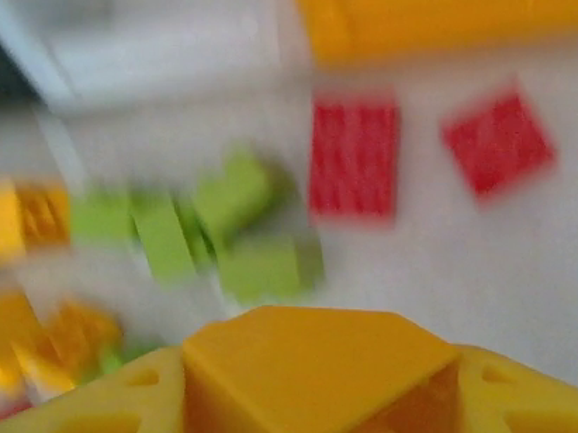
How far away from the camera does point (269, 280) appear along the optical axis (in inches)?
8.09

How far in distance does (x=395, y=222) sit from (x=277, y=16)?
92 millimetres

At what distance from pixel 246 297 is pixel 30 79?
13.0cm

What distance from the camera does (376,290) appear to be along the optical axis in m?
0.224

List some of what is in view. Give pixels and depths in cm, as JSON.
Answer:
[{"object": "yellow brick", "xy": [304, 384], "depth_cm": 7.8}]

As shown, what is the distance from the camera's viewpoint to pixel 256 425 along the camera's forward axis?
7.2 centimetres

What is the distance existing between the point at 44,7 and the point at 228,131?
9.3 cm

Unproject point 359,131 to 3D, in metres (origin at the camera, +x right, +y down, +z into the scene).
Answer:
(0.027, -0.032, 0.205)

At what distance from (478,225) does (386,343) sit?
136mm

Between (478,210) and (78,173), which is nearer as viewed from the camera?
(478,210)

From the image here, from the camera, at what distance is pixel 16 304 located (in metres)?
0.279

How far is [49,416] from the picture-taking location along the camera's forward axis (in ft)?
0.237

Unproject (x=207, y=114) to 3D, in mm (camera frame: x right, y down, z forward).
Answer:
(-37, -46, 250)

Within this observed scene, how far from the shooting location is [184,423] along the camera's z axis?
7.3cm

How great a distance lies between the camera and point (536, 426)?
0.071 metres

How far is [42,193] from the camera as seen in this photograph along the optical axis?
0.265 metres

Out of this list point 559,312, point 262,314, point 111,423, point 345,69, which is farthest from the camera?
point 345,69

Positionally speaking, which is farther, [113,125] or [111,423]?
[113,125]
